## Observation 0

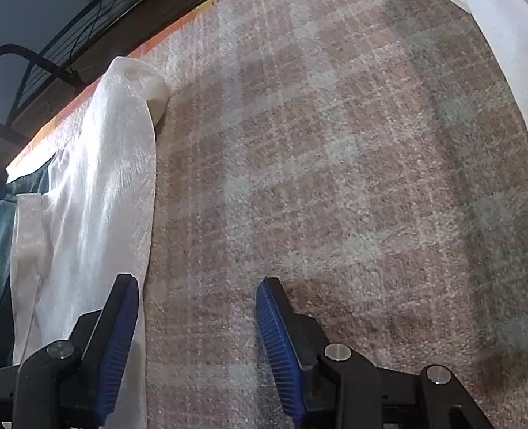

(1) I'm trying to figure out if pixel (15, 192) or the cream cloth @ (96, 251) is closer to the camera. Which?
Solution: The cream cloth @ (96, 251) is nearer.
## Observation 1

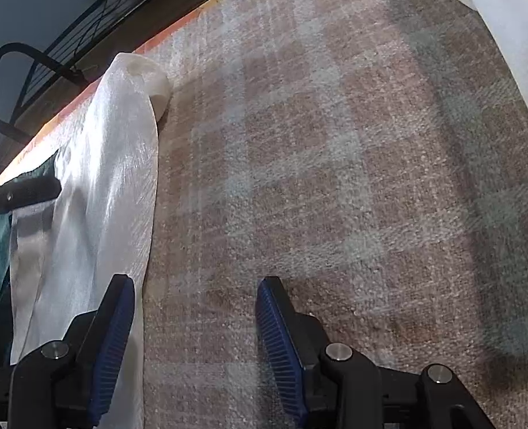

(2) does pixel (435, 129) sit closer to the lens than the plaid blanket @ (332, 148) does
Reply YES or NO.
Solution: YES.
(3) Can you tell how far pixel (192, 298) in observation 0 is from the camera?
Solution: Roughly 14.5 cm from the viewpoint.
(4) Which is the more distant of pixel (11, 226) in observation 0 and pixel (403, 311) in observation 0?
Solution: It's pixel (11, 226) in observation 0.
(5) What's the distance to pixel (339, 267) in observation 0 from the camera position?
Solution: The depth is 11.9 cm.
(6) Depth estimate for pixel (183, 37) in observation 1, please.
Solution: Around 22.3 cm.
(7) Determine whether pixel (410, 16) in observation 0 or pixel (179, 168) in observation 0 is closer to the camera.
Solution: Should be pixel (410, 16) in observation 0.
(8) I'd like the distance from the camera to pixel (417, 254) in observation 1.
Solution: Roughly 10.4 cm.
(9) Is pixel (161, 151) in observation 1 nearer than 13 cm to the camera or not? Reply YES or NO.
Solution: NO.
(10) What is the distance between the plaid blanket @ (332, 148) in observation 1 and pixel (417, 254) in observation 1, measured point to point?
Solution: They're about 5.2 cm apart.
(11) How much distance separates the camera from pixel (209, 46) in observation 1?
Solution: Maybe 20.2 cm.
